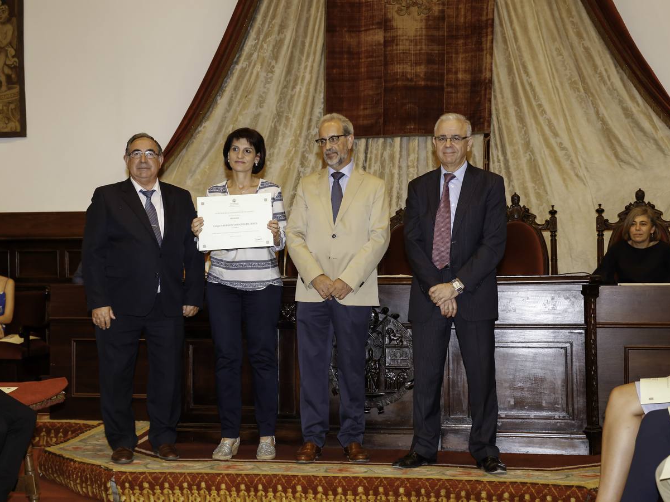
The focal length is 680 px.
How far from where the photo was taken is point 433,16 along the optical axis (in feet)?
18.9

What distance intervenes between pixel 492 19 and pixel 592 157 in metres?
1.40

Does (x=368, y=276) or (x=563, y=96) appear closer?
(x=368, y=276)

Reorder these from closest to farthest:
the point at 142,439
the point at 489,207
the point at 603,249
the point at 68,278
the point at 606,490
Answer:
the point at 606,490 < the point at 489,207 < the point at 142,439 < the point at 603,249 < the point at 68,278

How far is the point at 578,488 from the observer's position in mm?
2794

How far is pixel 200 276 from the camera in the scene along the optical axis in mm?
3376

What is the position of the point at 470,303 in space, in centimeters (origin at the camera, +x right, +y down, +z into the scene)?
(60, 23, 303)

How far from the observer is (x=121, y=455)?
3201mm

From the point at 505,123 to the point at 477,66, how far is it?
21.1 inches

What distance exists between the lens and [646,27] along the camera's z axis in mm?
5667

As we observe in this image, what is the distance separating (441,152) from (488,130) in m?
2.68

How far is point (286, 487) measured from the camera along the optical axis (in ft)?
9.61

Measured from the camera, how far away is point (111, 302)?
3.21 metres

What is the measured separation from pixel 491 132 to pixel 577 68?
85 cm

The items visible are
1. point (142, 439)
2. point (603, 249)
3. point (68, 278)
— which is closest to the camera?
point (142, 439)

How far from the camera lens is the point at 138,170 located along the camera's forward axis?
3.27m

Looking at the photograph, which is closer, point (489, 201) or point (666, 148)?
point (489, 201)

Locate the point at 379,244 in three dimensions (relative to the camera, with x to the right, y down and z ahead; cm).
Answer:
(21, -3, 318)

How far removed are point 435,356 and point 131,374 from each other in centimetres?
145

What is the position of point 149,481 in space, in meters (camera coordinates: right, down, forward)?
(-0.82, 1.02, 3.01)

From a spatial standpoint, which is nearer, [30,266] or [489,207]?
[489,207]

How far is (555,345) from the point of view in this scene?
11.5ft

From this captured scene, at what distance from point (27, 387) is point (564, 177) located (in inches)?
172
